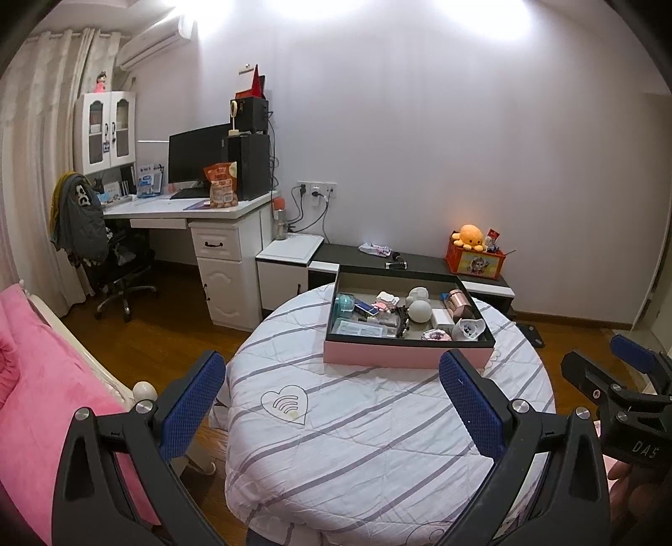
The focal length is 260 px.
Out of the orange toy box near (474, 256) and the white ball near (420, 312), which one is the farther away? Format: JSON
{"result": "orange toy box"}
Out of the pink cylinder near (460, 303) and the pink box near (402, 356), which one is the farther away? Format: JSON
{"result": "pink cylinder"}
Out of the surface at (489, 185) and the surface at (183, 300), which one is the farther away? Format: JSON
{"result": "surface at (183, 300)"}
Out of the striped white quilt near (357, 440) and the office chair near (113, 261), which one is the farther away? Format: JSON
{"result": "office chair"}
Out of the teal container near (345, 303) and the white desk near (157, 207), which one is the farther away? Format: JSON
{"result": "white desk"}
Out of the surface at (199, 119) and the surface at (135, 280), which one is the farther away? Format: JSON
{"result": "surface at (135, 280)"}
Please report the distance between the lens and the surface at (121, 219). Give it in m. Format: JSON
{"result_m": 1.32}
